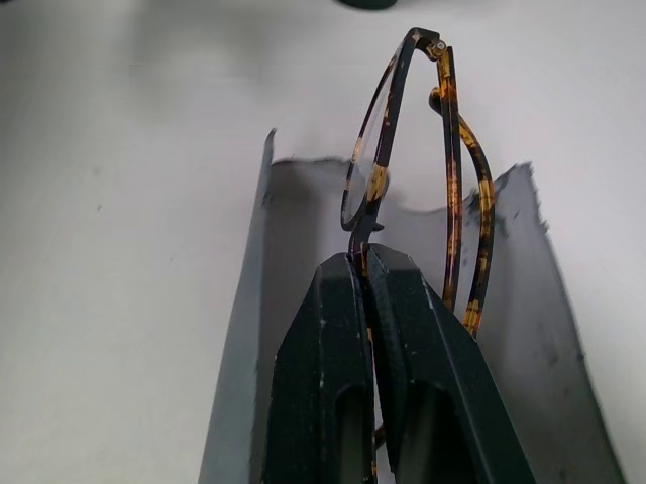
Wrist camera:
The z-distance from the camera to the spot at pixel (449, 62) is 10 centimeters.
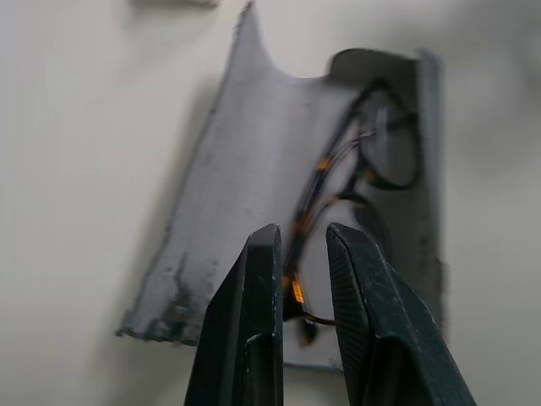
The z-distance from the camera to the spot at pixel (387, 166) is 16 centimeters.
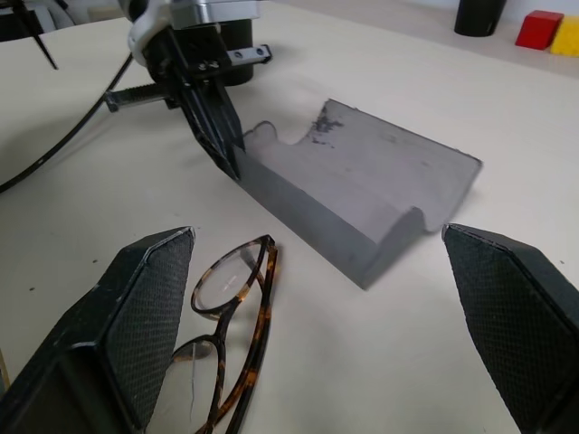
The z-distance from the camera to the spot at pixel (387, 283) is 21 centimeters.
